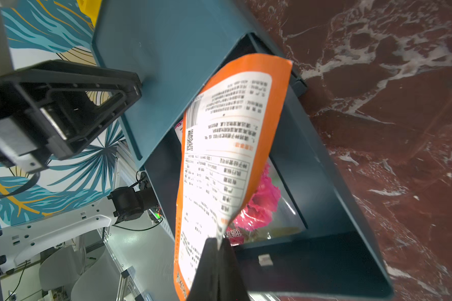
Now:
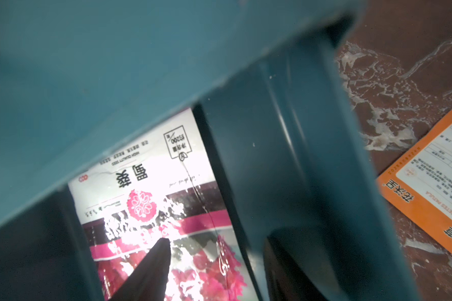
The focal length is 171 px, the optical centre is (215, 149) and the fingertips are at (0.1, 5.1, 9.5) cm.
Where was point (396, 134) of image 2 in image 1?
[426, 56]
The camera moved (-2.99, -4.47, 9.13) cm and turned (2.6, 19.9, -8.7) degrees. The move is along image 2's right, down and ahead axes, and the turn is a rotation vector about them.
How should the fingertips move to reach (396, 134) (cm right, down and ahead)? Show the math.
Same point in image 1: (426, 56)
Lens distortion: small
Corrected for the turn = (426, 56) rotated by (-2.6, -19.9, 8.7) degrees = (323, 109)
Disparity in x = 323 - 396 = -73 px
Pixels from centre = 323 - 215 = 108 px
Depth = (focal length * move right - pixels from centre * move ahead) / disparity = (171 * (-2.99) - 108 * 9.13) / (-73) = (-511.29 - 986.04) / (-73) = -1497.33 / (-73) = 20.5 cm
Right of the camera: about 21.8 cm
Down from the camera: about -1.6 cm
Offset = (right, down, depth) - fingertips = (21.8, -1.6, 20.5) - (0.1, 5.1, 9.5) = (21.7, -6.7, 11.0) cm
Is that point where the fingertips would close? no
